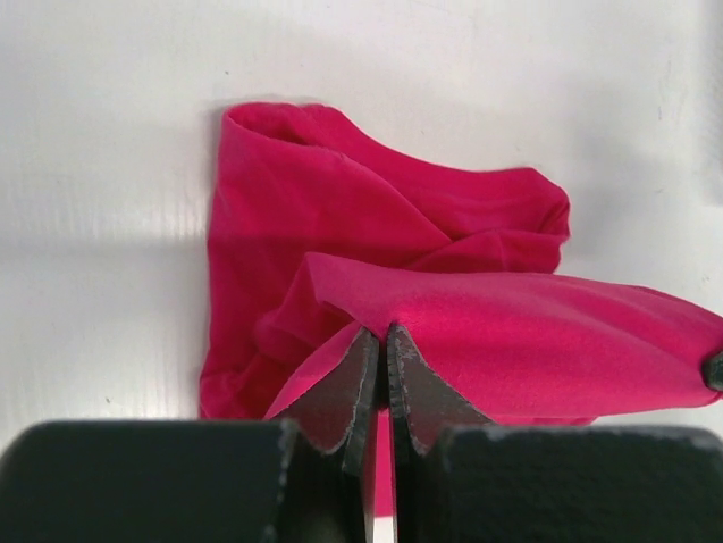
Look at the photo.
<question>What depth does the camera see the spot at x=55, y=277 at in inches?</question>
<answer>about 8.6 inches</answer>
<question>Which has the lower depth value, the spot at x=720, y=294 or the spot at x=203, y=311?</question>
<answer>the spot at x=203, y=311</answer>
<question>Which of these is closer to the viewer: the spot at x=58, y=139 or the spot at x=715, y=203?</question>
<answer>the spot at x=58, y=139</answer>
<question>depth of the spot at x=285, y=305
Measure in inches.</question>
<answer>about 9.8 inches</answer>
<question>Need depth of the spot at x=127, y=301 from the camera. Measure in inches.</question>
<answer>about 9.2 inches</answer>
<question>I want to know how far the spot at x=715, y=203 is from the spot at x=285, y=305. Measure in inches.</question>
<answer>about 18.9 inches</answer>
